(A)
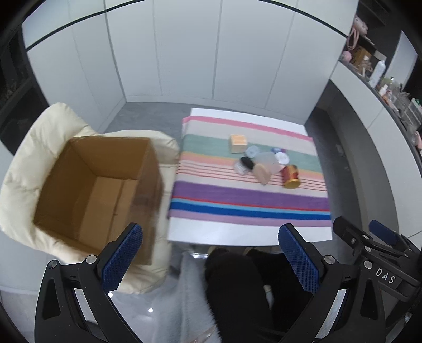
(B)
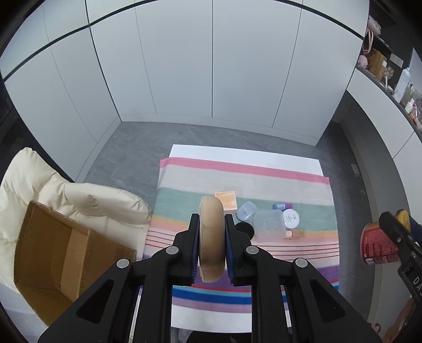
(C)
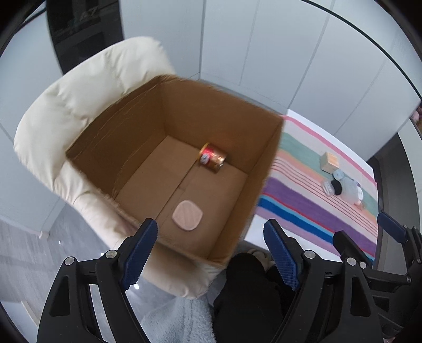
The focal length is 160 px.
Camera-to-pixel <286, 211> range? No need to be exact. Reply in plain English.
Roughly 37 cm from the viewpoint.
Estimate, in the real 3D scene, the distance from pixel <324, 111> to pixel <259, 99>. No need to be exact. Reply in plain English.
It comes to 58 cm.
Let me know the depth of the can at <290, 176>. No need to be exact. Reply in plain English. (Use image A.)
Close to 47 cm.
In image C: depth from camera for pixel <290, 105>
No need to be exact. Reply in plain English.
113 cm, roughly.
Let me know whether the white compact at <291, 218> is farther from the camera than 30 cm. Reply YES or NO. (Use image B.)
YES.
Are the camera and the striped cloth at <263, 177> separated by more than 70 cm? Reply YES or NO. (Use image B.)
NO.
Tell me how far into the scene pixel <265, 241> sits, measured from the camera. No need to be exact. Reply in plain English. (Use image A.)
Around 42 cm.
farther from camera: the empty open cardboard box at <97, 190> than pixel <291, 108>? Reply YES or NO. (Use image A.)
NO.
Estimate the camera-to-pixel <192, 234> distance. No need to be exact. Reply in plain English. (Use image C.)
Roughly 36 cm.
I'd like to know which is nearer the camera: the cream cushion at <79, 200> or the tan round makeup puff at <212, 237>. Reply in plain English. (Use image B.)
The closer one is the tan round makeup puff.
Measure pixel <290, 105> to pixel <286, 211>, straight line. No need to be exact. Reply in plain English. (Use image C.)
Straight line: 113 cm.
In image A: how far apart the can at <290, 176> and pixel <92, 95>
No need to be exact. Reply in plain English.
Just about 139 cm.
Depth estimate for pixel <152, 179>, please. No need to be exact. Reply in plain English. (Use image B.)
About 101 cm.
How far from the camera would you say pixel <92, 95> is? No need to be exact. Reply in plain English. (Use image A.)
Estimated at 89 cm.
